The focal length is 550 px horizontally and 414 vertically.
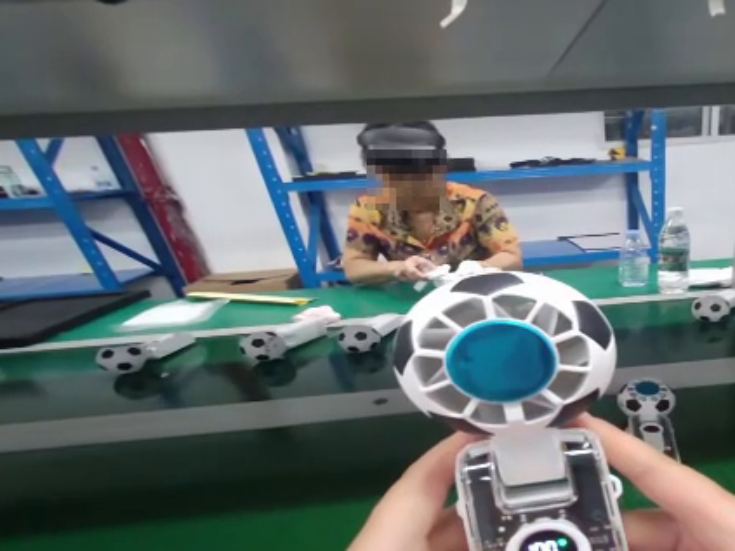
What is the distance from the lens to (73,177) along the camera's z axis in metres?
4.238

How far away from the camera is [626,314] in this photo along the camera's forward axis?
122.4 cm

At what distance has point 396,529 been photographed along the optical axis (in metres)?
0.147

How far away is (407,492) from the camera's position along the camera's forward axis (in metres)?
0.156

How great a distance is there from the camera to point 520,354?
0.441 feet

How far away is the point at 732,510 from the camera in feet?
0.413

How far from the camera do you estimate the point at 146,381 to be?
108.3 centimetres
